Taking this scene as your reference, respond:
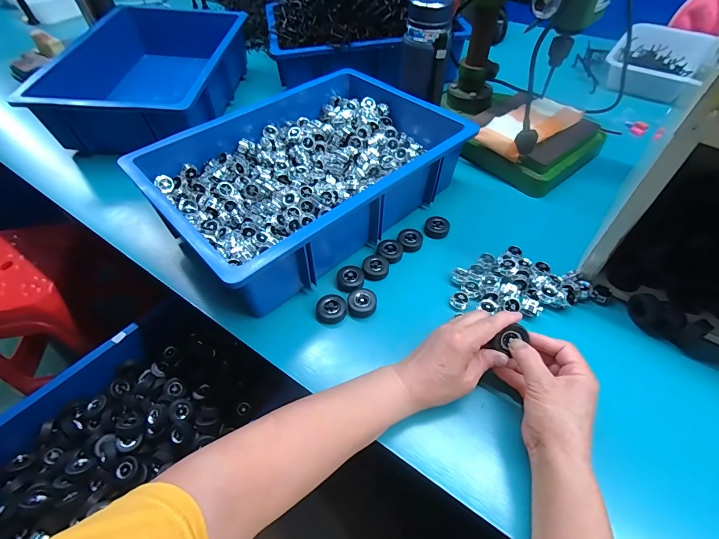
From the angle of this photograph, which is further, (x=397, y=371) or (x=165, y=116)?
(x=165, y=116)

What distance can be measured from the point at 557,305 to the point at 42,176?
100.5cm

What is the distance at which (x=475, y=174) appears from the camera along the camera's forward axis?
652 mm

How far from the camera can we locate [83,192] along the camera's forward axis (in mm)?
767

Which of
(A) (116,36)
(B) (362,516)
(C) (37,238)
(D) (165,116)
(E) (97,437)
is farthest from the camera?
(C) (37,238)

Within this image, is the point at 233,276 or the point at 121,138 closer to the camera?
the point at 233,276

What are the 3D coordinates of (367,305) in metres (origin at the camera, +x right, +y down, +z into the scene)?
(0.010, 0.047, 0.454)

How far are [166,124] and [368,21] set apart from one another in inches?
19.78

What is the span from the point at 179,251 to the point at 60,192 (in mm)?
411

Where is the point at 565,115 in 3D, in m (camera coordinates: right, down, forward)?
(0.391, -0.292, 0.663)

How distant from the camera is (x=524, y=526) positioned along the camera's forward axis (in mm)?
313

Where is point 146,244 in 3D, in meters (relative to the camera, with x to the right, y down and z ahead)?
(-0.344, -0.041, 0.564)

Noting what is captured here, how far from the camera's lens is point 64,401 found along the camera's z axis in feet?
1.973

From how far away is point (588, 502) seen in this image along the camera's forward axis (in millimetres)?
272

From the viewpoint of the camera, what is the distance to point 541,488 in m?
0.299

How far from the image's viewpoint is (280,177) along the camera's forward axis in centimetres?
59.1

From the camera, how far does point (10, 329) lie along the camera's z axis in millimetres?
962

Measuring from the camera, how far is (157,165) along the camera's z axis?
544 millimetres

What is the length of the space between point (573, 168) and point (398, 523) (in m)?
0.666

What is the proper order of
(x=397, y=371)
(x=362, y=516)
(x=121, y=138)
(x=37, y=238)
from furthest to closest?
(x=37, y=238) → (x=121, y=138) → (x=362, y=516) → (x=397, y=371)

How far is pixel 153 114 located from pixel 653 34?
116.3 cm

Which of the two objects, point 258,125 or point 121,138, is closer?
point 258,125

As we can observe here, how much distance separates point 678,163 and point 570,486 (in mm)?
324
